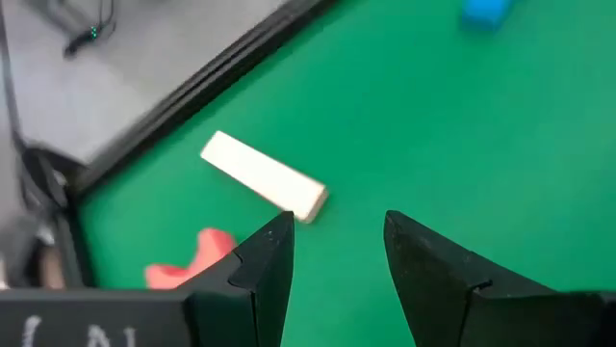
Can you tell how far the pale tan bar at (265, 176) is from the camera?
Roughly 0.257 metres from the viewpoint.
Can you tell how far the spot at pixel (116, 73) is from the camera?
Roughly 1.873 metres from the viewpoint.
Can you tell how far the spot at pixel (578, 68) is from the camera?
Roughly 0.221 metres from the viewpoint.
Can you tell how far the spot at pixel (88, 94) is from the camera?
Roughly 1.885 metres from the viewpoint.
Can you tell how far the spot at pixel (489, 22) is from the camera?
Roughly 0.252 metres from the viewpoint.
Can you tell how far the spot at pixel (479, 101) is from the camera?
Roughly 0.236 metres from the viewpoint.
